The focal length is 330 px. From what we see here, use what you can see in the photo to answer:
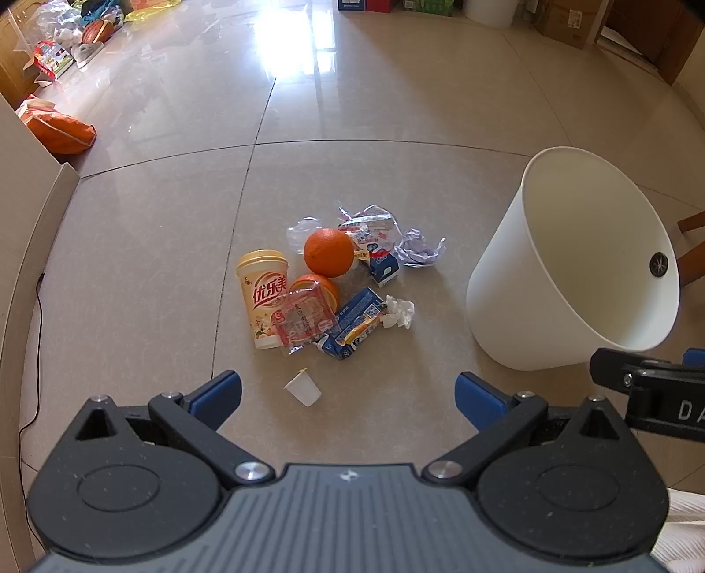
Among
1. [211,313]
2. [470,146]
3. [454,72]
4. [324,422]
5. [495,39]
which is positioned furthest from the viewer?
[495,39]

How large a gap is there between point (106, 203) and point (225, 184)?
0.34 meters

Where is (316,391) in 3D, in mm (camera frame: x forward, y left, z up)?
(446, 46, -137)

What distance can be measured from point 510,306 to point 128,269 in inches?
25.92

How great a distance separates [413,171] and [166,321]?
536 millimetres

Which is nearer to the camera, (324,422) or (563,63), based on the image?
(324,422)

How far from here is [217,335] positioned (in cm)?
49.4

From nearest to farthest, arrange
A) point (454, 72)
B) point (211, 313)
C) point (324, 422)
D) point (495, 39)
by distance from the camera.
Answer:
point (324, 422) → point (211, 313) → point (454, 72) → point (495, 39)

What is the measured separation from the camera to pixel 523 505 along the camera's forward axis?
45 mm

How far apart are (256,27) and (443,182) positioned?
98.5 centimetres

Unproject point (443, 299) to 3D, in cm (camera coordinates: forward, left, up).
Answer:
(50.3, -15.1, -0.6)

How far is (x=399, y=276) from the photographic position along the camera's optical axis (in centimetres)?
51.8

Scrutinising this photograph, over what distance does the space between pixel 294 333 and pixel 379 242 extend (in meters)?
0.17

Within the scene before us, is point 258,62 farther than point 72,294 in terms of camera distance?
Yes

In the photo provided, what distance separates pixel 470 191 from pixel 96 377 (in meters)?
0.81

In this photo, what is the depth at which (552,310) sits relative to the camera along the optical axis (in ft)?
0.81

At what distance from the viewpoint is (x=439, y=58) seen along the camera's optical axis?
0.74 meters

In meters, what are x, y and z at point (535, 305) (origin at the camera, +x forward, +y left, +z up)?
(0.271, -0.176, -0.009)

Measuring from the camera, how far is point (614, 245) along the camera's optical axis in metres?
0.33

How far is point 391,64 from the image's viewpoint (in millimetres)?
729

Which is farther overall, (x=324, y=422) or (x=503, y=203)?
(x=503, y=203)

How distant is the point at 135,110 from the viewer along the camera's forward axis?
0.73 meters

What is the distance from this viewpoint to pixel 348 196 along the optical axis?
573 millimetres
